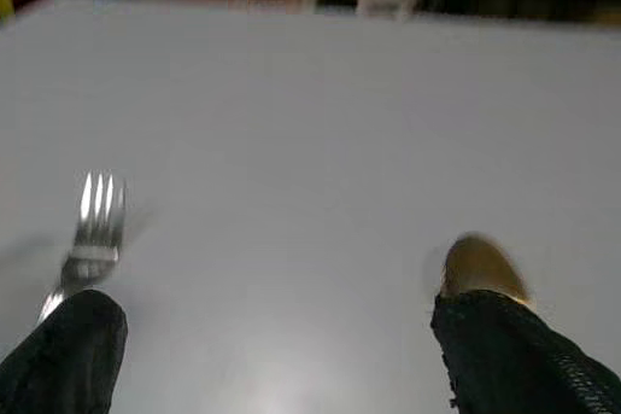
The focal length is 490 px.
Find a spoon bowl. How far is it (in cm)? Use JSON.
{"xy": [479, 267], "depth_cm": 23.1}
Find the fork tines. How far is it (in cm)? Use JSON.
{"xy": [97, 221], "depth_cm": 24.9}
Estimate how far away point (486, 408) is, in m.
0.08
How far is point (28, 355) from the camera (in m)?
0.07
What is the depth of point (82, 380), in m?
0.08
